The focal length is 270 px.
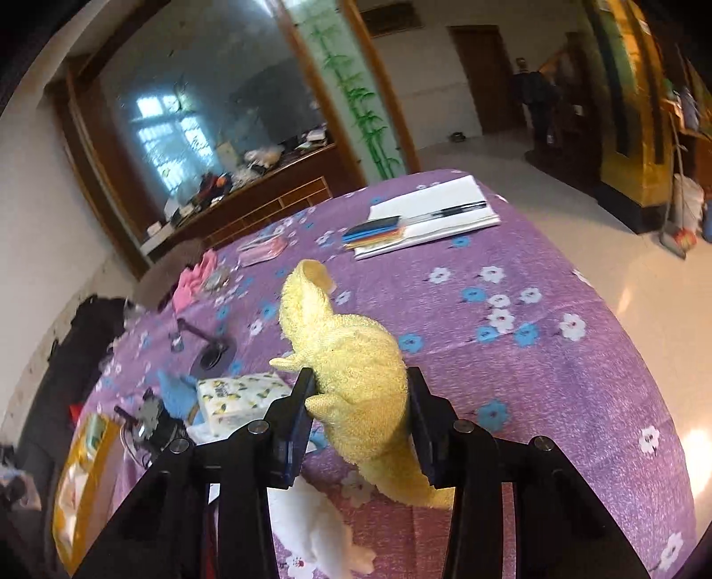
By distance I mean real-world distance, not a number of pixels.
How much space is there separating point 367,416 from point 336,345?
0.033 m

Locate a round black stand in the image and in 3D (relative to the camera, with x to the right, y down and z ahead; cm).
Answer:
(212, 354), at (-18.2, 6.0, 31.9)

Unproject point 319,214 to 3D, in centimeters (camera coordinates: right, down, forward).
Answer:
(-7.3, -18.6, 53.6)

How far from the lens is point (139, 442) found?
0.568ft

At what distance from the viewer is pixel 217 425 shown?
0.531 ft

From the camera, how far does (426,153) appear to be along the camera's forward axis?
331.2 cm

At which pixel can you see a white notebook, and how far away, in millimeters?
(426, 202), 386 millimeters

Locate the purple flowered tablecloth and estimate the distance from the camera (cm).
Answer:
(556,365), 15.4 cm

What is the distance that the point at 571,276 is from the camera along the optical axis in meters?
0.201

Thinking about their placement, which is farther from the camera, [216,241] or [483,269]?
[216,241]

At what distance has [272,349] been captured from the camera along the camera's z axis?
28.7cm

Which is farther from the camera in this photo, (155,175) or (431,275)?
(155,175)

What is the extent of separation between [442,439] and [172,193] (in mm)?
1782

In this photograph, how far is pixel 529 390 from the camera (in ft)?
0.497

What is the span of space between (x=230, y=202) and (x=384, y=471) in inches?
48.76

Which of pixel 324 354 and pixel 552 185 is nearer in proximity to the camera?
pixel 324 354

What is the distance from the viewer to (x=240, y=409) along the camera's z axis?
0.177 meters

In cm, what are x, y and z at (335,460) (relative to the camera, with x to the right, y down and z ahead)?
(-1.4, 10.4, 16.9)

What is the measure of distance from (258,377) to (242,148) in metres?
1.295

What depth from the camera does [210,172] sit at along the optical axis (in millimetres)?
1165
